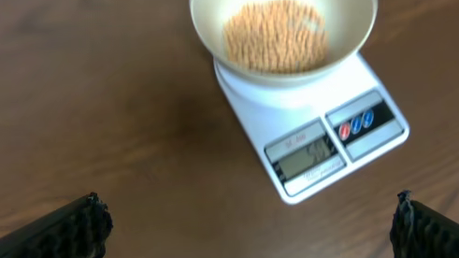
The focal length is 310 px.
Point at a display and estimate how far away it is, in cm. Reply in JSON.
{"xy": [318, 150], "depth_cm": 30.4}
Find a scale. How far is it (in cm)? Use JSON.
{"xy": [322, 126], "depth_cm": 31.0}
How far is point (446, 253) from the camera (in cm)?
7.4
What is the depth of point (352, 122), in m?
0.31
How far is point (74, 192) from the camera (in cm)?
31.6
